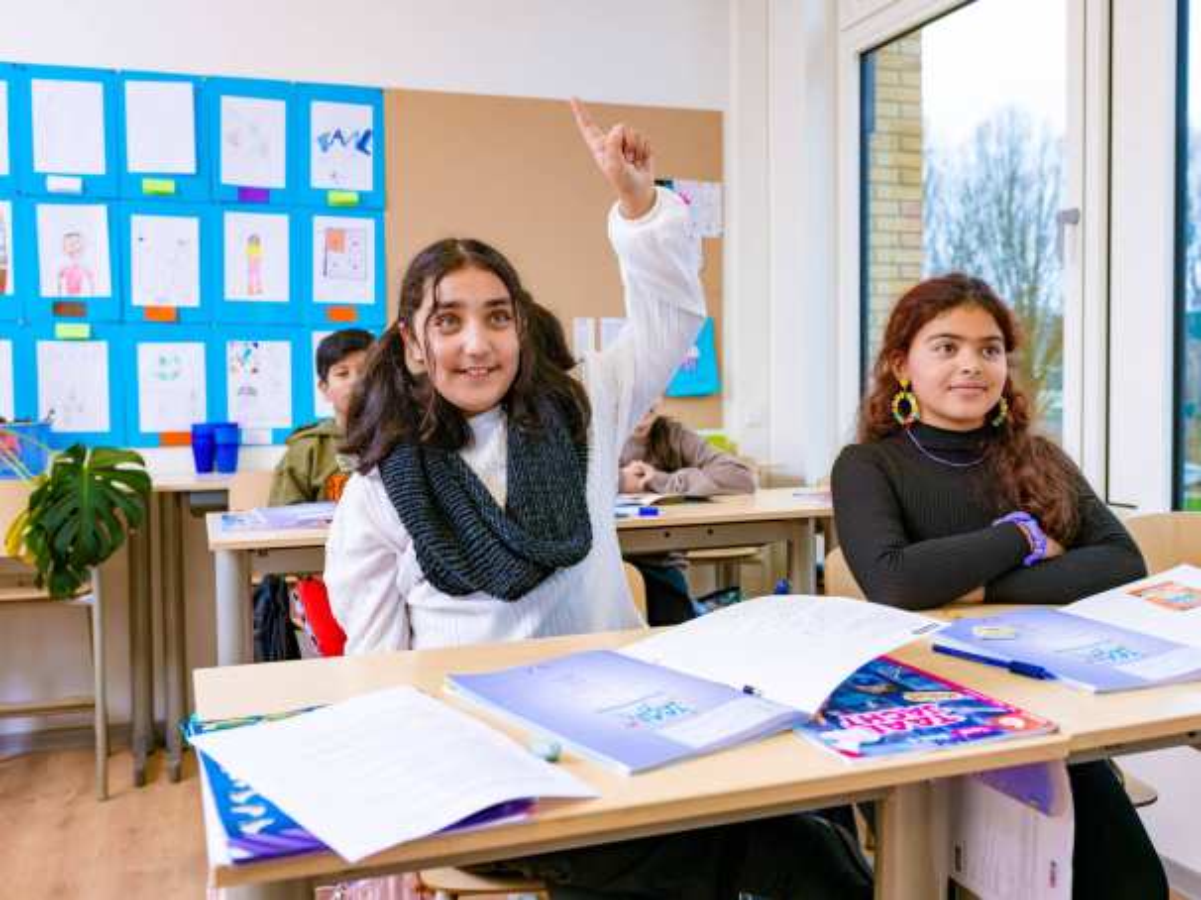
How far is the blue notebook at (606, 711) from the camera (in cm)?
99.8
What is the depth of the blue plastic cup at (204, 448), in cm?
361.5
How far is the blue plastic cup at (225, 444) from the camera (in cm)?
367.9
